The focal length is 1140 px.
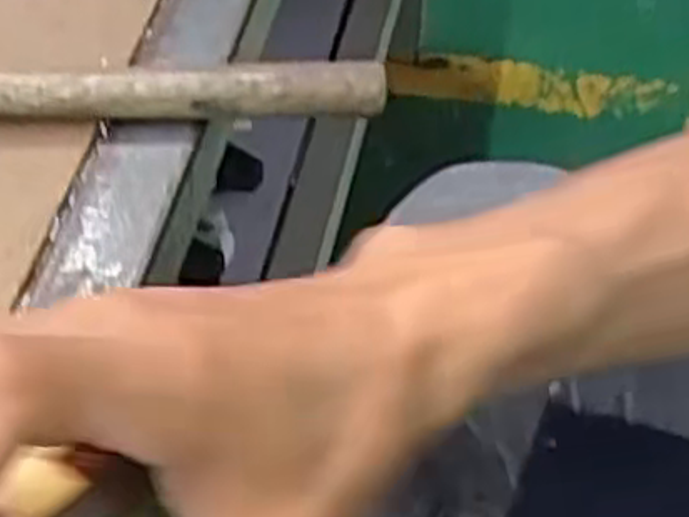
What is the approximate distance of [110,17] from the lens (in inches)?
21.00

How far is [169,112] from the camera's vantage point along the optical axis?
0.46 metres

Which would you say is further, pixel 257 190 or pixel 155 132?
pixel 257 190

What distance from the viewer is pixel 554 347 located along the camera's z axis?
11.58 inches

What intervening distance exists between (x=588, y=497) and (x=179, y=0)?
294 mm

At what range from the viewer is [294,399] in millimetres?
245

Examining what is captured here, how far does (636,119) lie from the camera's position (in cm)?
166.9

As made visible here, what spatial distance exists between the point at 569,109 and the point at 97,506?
57.59 inches

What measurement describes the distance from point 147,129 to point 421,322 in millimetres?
227

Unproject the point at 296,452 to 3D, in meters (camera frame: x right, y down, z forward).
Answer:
(-0.010, 0.042, 0.244)

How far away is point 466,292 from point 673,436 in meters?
0.14

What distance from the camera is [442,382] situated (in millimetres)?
277

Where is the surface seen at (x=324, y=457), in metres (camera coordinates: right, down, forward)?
(-0.004, 0.044, 0.249)

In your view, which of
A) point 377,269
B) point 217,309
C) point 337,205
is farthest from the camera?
point 337,205

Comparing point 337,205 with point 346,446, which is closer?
point 346,446

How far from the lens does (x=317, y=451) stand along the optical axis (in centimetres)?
24.8

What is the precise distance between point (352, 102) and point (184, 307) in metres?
0.23

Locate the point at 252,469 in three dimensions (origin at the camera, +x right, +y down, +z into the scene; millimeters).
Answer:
(-19, 45, 240)

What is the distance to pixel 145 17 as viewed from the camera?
530 mm

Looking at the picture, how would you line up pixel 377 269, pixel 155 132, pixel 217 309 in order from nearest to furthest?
pixel 217 309 → pixel 377 269 → pixel 155 132

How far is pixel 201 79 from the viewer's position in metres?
0.46

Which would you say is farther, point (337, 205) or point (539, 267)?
point (337, 205)
